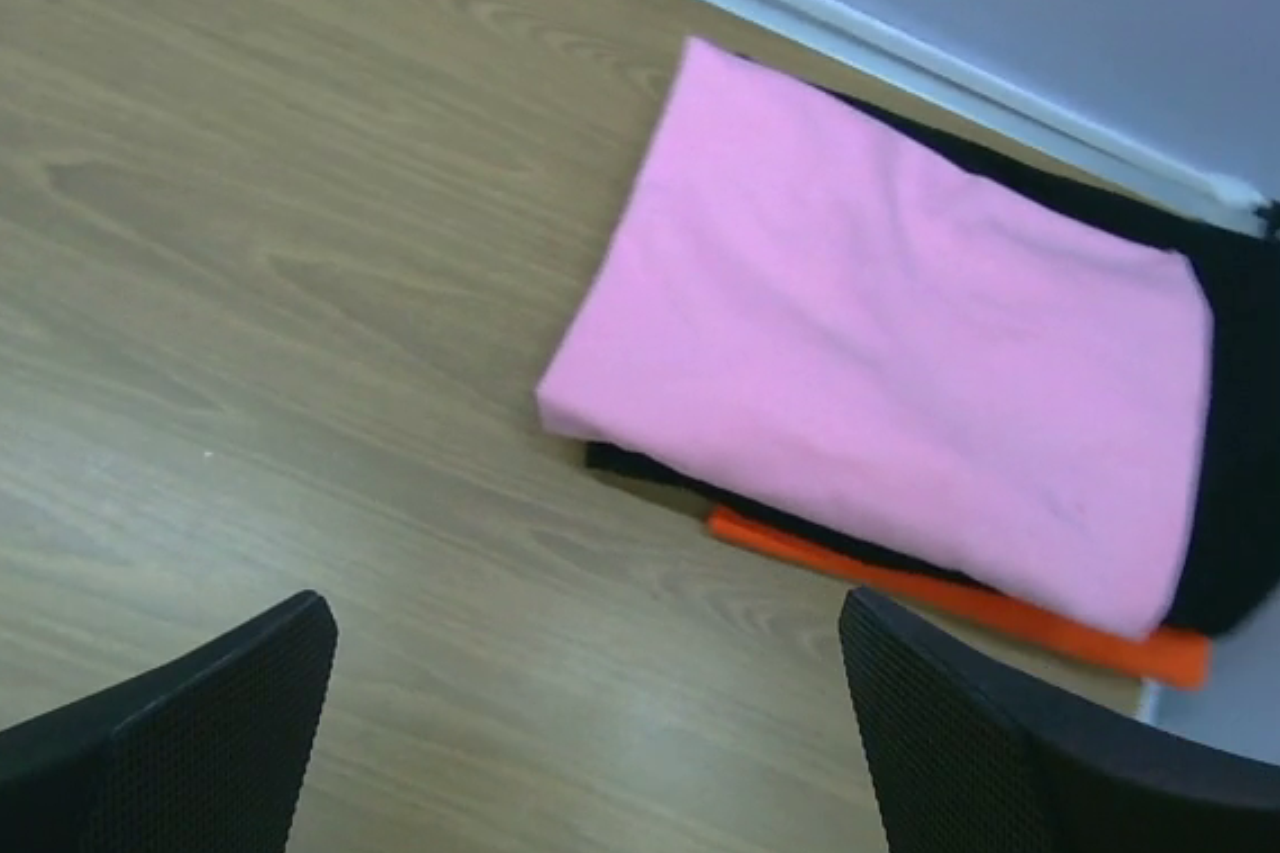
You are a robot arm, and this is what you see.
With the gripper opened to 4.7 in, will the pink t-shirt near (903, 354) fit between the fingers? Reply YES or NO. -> NO.
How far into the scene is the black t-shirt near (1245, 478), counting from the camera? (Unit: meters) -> Measured from the camera, the black t-shirt near (1245, 478) is 0.371 m away.
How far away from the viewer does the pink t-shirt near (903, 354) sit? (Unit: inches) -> From the lens, the pink t-shirt near (903, 354) is about 14.0 in away.
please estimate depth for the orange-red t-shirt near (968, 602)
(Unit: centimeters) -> From the viewpoint of this photo, the orange-red t-shirt near (968, 602) is 38.9 cm away.
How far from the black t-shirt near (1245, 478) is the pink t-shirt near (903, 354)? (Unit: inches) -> The segment joining the pink t-shirt near (903, 354) and the black t-shirt near (1245, 478) has a length of 6.3 in.
